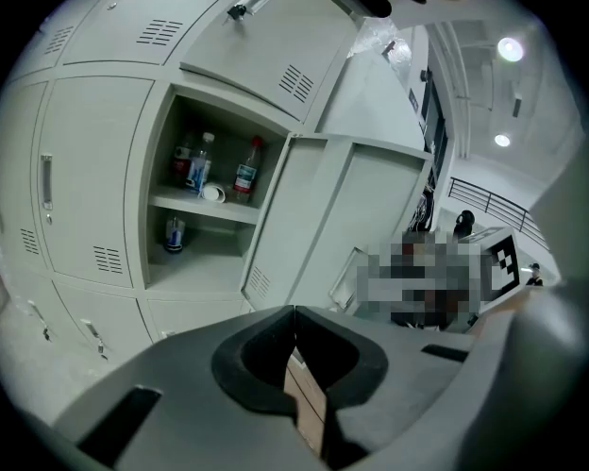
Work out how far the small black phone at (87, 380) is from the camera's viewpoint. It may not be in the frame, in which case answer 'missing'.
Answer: missing
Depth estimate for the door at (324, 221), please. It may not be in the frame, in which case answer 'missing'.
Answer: 229 millimetres
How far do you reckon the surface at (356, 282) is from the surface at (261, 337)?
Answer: 179 millimetres
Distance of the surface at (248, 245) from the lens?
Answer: 503 millimetres
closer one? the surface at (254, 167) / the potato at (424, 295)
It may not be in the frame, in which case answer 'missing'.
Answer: missing
